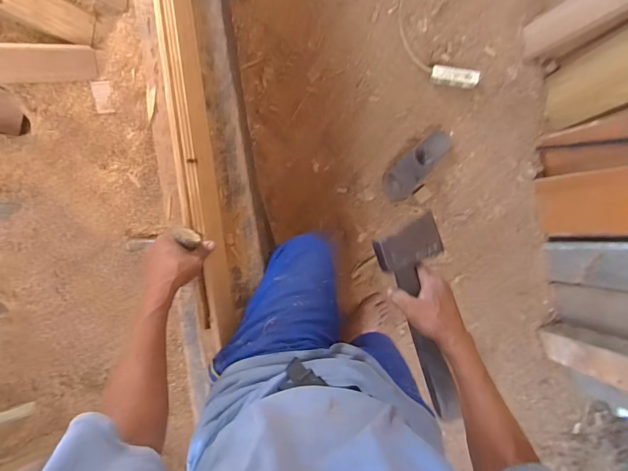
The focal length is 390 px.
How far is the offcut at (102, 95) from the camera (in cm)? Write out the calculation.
Edge pixels: (100, 80), (104, 114)
Physical span ≈ 9.1 cm
Apparent span = sqrt((104 - 100)^2 + (114 - 80)^2) = 34 px
Distance from the camera = focal length * physical span / apparent span = 390 * 9.1 / 34 = 104.4 cm
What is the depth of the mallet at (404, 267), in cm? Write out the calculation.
Edge pixels: (398, 230), (460, 416)
Physical span ≈ 31.2 cm
Apparent span = sqrt((460 - 398)^2 + (416 - 230)^2) = 196 px
Distance from the camera = focal length * physical span / apparent span = 390 * 31.2 / 196 = 62.1 cm
